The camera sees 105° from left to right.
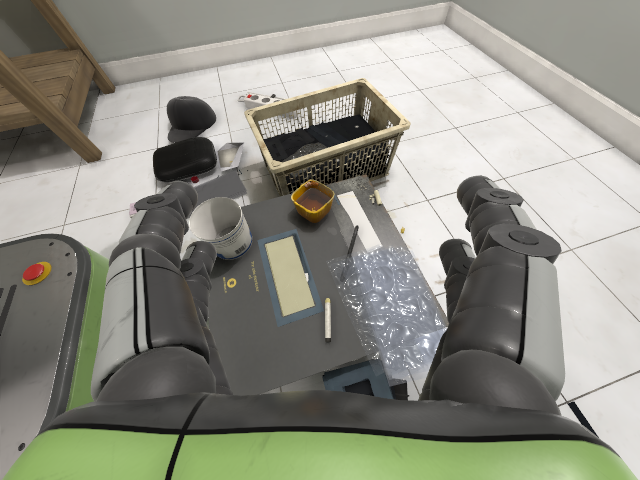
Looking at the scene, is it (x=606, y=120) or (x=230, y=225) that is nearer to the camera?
(x=230, y=225)

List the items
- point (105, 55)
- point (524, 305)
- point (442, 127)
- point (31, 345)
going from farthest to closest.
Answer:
point (105, 55) > point (442, 127) > point (31, 345) > point (524, 305)

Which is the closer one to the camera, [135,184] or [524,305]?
[524,305]

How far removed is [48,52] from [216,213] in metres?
1.301

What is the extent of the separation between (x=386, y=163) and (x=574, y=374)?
2.454 ft

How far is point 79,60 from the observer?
1.050 m

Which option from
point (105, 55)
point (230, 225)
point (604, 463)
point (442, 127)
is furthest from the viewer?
point (105, 55)

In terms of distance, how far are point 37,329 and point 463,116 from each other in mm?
1433

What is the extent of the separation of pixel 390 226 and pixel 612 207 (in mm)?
789

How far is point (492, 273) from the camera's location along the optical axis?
60 mm

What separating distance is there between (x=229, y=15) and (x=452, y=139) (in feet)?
3.963

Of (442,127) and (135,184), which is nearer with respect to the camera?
(135,184)

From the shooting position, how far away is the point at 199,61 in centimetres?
129.2

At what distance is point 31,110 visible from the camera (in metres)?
0.791

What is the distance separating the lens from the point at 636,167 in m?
0.872

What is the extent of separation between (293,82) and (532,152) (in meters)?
1.088

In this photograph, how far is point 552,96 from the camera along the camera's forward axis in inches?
42.15

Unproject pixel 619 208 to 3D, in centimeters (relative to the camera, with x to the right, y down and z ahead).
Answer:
(96.4, -10.1, 78.8)

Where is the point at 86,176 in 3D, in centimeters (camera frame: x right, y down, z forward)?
(-90.1, -24.5, 94.5)

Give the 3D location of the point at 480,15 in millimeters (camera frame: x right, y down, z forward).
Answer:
(844, -1180, 1287)

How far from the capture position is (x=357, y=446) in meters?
0.027

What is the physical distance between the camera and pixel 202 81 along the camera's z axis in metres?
1.265

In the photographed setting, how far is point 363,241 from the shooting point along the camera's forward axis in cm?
59.9
